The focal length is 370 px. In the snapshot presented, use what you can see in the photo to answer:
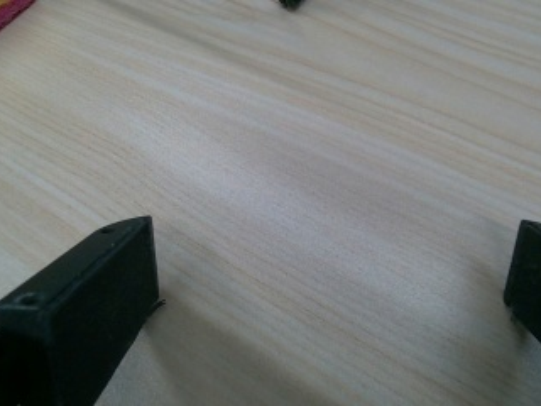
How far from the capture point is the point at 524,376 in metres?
0.085

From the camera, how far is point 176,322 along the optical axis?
97 mm

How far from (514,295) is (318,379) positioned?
0.052 m

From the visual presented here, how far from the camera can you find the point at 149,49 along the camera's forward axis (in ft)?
0.471

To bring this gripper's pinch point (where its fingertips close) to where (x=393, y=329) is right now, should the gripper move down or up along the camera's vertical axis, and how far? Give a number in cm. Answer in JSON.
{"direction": "down", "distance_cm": 2.6}

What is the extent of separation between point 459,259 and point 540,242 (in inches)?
1.13

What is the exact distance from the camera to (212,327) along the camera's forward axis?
9.6cm

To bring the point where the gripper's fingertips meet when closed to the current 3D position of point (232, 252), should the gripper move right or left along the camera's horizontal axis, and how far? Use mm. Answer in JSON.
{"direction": "left", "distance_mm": 27}

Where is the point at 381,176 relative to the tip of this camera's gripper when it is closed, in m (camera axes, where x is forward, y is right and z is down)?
(0.001, 0.018, -0.015)

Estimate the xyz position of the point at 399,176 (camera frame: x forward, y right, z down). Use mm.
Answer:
(112, 40, -8)

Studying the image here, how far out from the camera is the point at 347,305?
3.76 inches

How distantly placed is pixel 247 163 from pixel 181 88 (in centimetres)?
4.1

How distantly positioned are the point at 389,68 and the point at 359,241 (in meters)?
0.069

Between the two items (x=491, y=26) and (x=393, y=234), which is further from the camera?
(x=491, y=26)

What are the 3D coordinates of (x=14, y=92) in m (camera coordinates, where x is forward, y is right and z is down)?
(0.138, -0.092, -0.040)

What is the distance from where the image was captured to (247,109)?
0.127m

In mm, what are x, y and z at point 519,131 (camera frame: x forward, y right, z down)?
(117, 83, -24)

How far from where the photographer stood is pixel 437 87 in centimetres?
12.7

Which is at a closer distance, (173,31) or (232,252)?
(232,252)

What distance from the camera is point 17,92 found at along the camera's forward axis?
13.7 cm

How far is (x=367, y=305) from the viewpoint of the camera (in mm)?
95

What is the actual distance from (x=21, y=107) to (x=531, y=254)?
0.528 feet

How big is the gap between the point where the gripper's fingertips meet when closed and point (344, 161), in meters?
0.021

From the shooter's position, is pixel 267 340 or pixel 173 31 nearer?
pixel 267 340

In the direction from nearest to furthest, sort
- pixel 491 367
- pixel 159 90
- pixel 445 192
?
pixel 491 367 → pixel 445 192 → pixel 159 90

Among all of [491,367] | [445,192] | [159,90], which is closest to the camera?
[491,367]

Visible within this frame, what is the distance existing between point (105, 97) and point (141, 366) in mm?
92
